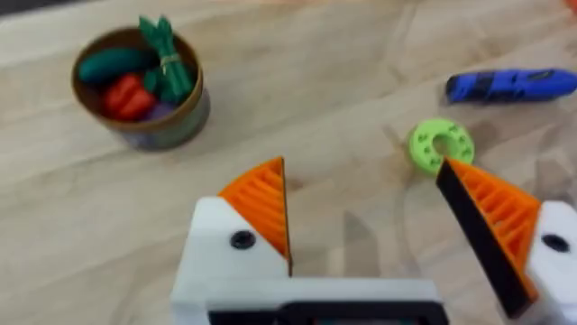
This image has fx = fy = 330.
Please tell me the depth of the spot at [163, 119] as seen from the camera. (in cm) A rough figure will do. 38 cm
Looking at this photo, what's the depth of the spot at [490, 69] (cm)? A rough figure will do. 57 cm
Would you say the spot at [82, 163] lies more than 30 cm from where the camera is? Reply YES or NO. YES
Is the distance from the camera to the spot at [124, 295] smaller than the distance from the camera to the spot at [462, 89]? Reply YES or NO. YES
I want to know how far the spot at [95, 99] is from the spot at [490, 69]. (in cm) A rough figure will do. 62 cm
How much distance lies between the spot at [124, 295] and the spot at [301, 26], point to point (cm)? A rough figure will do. 49 cm
